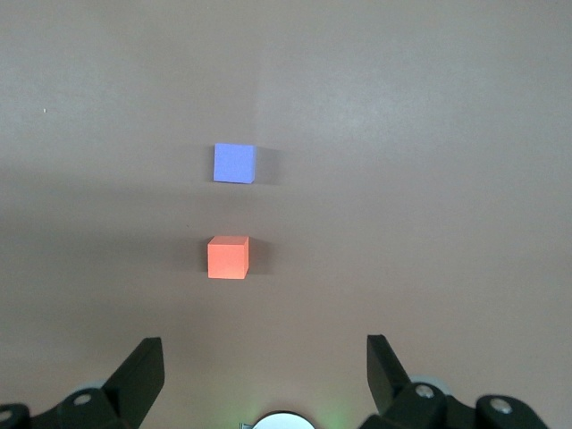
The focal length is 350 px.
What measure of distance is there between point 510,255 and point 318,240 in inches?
14.09

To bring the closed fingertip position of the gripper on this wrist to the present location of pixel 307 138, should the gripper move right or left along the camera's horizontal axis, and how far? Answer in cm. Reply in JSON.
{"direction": "right", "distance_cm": 4.5}

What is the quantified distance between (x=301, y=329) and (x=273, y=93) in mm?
444

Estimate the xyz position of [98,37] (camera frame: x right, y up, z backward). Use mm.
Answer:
(-319, 301, -576)

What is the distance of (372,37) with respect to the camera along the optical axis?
56.6 cm

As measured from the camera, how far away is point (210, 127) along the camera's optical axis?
1.977ft

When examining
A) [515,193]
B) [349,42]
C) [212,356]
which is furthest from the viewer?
[212,356]

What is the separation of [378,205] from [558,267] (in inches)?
14.18

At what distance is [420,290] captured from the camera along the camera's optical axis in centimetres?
65.5

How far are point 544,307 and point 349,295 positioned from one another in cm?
37.3

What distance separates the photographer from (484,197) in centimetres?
61.6

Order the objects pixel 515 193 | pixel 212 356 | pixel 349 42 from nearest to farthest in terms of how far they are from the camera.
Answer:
pixel 349 42 → pixel 515 193 → pixel 212 356

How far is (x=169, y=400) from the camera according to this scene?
0.72m

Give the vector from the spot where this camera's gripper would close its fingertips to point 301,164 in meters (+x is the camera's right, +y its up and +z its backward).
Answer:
(0.034, 0.150, -0.449)

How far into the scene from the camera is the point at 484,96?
0.58 meters

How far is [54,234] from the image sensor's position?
650 mm

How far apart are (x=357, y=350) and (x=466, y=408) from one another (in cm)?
62.3

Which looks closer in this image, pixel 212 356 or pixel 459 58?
pixel 459 58

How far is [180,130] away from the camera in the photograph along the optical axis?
1.985 feet

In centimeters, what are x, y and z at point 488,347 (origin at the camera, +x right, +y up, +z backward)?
(39.4, -25.9, -67.5)

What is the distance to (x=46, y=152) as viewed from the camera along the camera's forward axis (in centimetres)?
61.9

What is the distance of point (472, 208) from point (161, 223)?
56.9 cm

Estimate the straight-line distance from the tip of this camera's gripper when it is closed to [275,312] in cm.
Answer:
52.4

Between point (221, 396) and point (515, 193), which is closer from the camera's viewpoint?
point (515, 193)

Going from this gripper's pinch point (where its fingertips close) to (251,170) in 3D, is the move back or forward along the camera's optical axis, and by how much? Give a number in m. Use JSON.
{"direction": "forward", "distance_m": 0.389}

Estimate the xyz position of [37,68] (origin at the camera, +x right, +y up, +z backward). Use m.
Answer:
(-0.432, 0.254, -0.589)
